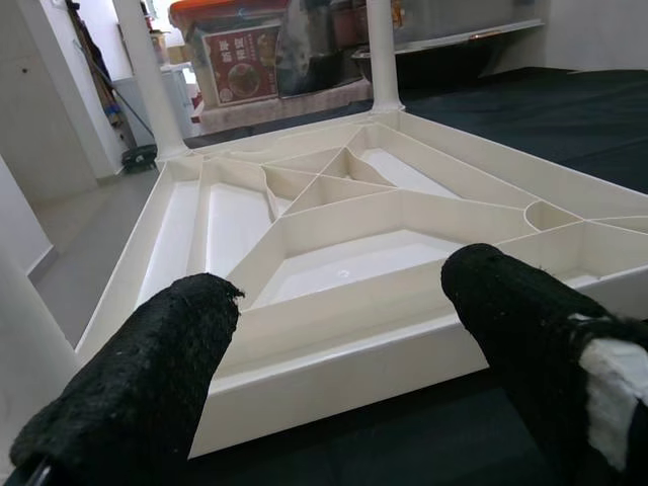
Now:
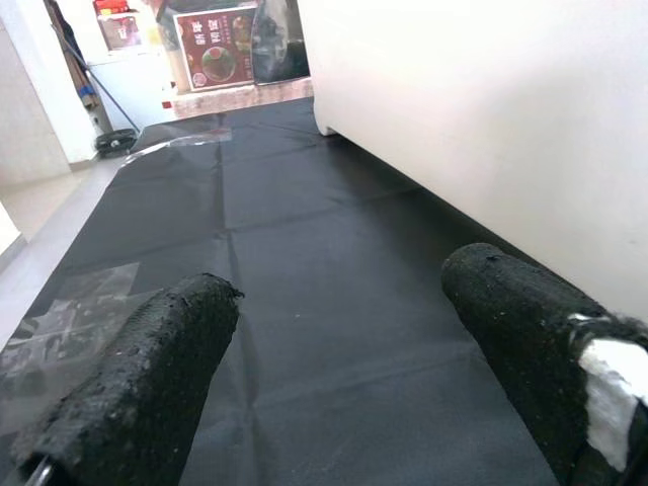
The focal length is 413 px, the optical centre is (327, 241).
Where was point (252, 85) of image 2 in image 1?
[276, 99]
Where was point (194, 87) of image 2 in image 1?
[221, 102]
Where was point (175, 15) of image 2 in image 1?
[203, 35]
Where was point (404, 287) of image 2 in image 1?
hidden
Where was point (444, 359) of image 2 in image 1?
hidden
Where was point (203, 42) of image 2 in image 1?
[229, 59]
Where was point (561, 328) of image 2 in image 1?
on the gripper
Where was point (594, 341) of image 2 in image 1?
on the gripper
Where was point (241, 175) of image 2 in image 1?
hidden
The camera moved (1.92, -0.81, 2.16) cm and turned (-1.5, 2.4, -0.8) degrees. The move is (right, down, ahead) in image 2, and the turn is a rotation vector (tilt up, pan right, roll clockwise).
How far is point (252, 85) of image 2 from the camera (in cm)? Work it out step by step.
In image 1: (276, 99)
Lens distortion: small
With the camera's turn undone = (276, 99) rotated by (1.5, -2.4, 0.8) degrees = (260, 85)
Disparity in x = 260 − 252 = 8 px, too small to triangulate
Estimated depth ≈ 112.5 cm
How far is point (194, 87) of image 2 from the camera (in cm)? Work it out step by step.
In image 1: (221, 102)
Lens distortion: small
With the camera's turn undone = (221, 102) rotated by (1.5, -2.4, 0.8) degrees = (203, 87)
Disparity in x = 203 − 194 = 9 px, too small to triangulate
Estimated depth ≈ 112.5 cm
